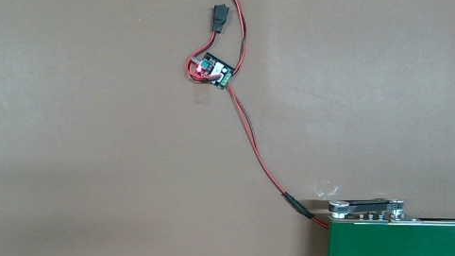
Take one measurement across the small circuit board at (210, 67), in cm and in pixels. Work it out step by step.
Actual size ≈ 4.9 cm
Opposite edges: (201, 61), (228, 80)
Size in the image = √((228 - 201)² + (80 - 61)²) = 33 px
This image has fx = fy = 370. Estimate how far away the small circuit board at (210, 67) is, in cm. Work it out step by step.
Depth = focal length · actual size / size in the image = 370 · 4.9 / 33 = 54.9 cm
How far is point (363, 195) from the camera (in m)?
0.583
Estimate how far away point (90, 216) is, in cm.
57.7
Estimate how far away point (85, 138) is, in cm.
56.0
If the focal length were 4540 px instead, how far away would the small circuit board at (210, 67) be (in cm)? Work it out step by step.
Depth = focal length · actual size / size in the image = 4540 · 4.9 / 33 = 674.1 cm
